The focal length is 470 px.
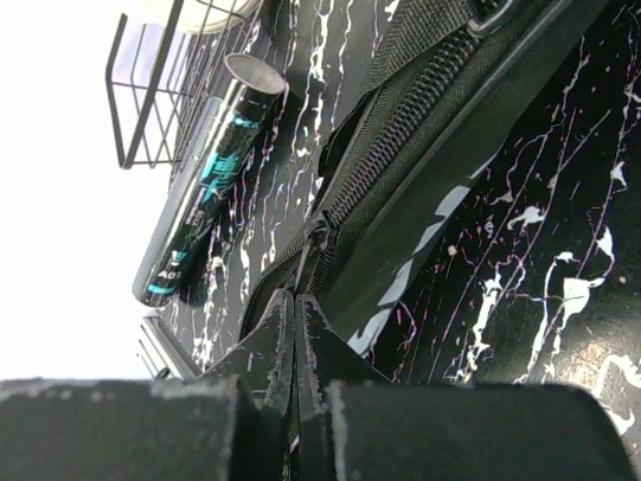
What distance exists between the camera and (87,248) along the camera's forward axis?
0.770 meters

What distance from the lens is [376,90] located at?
0.158 metres

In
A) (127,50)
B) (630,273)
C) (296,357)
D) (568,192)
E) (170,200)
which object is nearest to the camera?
(296,357)

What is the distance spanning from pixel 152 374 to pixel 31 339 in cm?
21.1

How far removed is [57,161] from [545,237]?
716mm

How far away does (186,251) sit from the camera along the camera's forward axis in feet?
2.016

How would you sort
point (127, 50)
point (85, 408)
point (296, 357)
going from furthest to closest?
1. point (127, 50)
2. point (296, 357)
3. point (85, 408)

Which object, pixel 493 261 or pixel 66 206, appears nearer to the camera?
pixel 493 261

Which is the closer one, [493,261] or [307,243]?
[307,243]

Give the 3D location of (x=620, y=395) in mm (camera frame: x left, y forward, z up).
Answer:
(-139, 219, -72)

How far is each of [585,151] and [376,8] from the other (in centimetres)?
21.9

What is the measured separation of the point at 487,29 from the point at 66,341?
2.796 feet

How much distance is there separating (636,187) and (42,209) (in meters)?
0.772

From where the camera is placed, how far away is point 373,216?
0.538 feet

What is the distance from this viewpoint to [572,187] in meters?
0.243

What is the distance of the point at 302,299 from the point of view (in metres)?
0.133

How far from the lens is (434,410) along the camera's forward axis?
0.033m

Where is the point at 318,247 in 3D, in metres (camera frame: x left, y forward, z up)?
(0.001, 0.150, -0.002)

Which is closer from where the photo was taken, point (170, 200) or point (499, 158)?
point (499, 158)

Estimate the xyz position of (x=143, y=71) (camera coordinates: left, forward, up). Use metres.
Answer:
(0.289, 0.744, 0.276)

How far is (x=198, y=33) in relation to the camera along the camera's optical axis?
0.520 meters

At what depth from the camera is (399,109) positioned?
156 mm

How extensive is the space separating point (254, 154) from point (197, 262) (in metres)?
0.203
